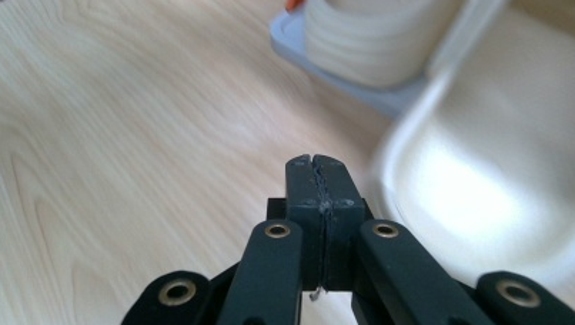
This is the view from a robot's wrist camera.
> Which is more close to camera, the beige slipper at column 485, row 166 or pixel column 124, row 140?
beige slipper at column 485, row 166
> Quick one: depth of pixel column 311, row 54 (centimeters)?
20.3
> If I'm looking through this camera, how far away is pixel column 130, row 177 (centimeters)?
20.3
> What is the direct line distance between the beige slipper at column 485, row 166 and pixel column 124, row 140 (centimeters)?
23.3
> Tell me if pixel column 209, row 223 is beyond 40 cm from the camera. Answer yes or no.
no
